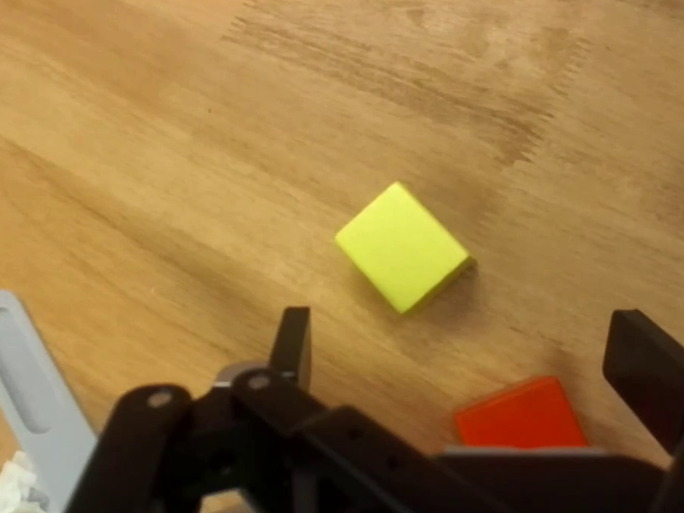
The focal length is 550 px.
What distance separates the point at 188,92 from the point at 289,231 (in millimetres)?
75

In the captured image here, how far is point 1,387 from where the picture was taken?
6.15 inches

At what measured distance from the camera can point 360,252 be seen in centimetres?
17.5

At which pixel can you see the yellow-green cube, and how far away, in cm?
(403, 247), 17.3 cm

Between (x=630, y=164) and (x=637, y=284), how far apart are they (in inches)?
1.70

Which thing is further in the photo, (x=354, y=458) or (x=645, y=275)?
(x=645, y=275)

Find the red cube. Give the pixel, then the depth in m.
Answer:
[521,414], 0.168 m

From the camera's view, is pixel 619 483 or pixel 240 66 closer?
pixel 619 483

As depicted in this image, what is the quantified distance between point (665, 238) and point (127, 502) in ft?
0.596

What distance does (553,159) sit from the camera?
0.199 metres

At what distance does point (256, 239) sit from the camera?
21.2cm

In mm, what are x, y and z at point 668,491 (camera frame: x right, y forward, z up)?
(45, 75, -32)

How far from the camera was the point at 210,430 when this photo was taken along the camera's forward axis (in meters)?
0.110

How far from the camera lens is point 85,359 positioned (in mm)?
214

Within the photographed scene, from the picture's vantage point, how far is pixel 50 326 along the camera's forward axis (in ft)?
0.721

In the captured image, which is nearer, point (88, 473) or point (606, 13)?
point (88, 473)

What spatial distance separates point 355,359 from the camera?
197 millimetres

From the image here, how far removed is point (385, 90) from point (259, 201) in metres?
0.065

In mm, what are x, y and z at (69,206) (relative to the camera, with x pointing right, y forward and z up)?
(-111, 229, 20)
